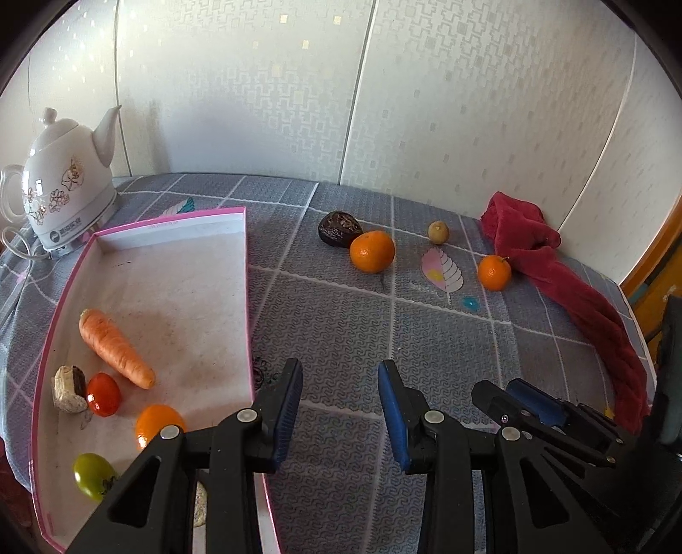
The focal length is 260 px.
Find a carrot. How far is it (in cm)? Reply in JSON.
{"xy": [124, 364], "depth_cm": 12.5}
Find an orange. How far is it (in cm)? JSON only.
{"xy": [373, 251], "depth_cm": 21.7}
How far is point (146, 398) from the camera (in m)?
0.134
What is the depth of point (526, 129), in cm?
22.8
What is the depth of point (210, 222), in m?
0.226
